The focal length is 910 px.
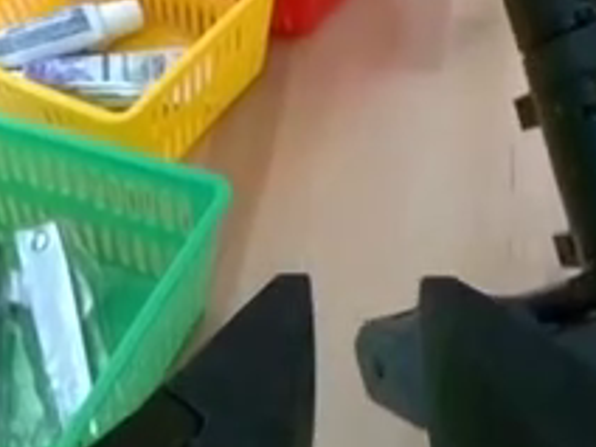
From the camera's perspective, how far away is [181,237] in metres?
0.312

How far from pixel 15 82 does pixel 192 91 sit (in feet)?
0.218

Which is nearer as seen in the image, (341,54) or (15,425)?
(15,425)

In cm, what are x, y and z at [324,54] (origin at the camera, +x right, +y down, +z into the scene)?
(1.2, -7.8, 41.7)

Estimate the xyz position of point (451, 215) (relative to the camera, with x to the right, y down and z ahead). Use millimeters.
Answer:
(58, -4, 349)

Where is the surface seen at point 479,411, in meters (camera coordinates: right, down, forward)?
(0.016, 0.017, 0.082)

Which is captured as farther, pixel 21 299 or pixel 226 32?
pixel 226 32

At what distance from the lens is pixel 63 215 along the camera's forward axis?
333 mm

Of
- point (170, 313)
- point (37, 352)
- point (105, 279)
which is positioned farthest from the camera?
point (105, 279)

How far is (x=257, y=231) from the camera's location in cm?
35.1

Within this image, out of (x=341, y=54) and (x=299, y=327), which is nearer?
(x=299, y=327)

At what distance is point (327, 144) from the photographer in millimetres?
379

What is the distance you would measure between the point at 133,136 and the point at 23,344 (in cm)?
8.2

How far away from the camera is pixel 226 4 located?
0.399m

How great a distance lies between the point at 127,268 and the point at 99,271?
0.038ft

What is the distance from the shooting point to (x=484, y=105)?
387mm

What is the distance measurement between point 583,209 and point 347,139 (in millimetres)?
162

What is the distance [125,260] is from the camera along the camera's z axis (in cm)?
33.4

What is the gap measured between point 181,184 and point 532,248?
132mm

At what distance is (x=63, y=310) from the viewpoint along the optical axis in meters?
0.309

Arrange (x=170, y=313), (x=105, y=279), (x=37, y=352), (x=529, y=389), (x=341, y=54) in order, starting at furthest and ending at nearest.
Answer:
(x=341, y=54), (x=105, y=279), (x=37, y=352), (x=170, y=313), (x=529, y=389)

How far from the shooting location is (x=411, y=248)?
1.116 feet

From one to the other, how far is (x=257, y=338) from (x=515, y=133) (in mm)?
305
